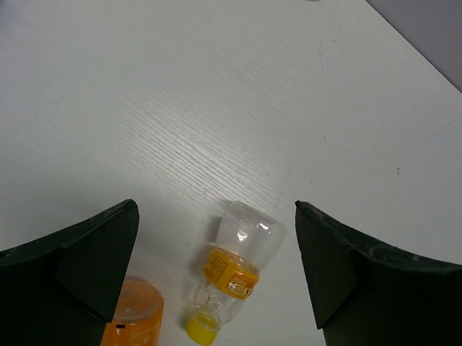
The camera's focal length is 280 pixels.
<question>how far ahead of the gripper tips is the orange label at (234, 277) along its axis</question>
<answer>0.6 inches</answer>
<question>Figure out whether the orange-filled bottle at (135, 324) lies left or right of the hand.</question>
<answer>left</answer>
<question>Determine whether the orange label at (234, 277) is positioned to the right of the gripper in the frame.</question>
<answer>yes</answer>
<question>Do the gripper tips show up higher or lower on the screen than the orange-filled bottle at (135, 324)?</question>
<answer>higher</answer>
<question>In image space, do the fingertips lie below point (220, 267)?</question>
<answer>no</answer>
